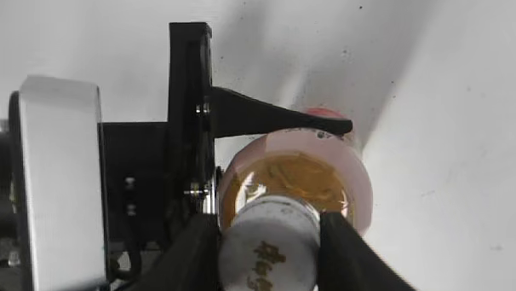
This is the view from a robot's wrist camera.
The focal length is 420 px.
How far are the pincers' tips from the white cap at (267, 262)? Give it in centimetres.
1.7
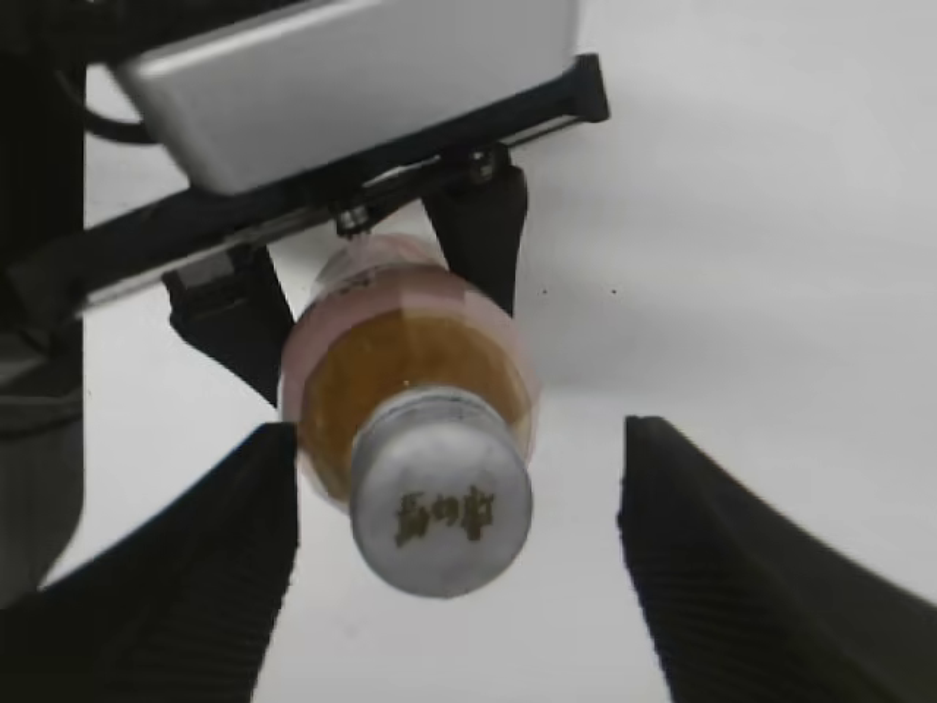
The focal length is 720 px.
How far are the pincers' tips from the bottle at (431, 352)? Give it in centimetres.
2.6
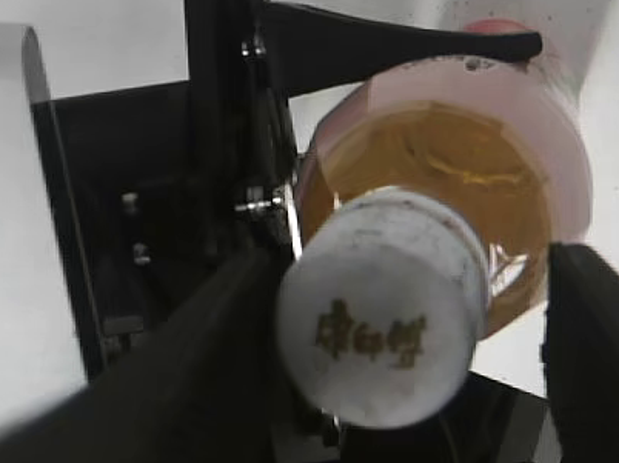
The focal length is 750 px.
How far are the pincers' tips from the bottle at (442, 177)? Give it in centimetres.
2.3
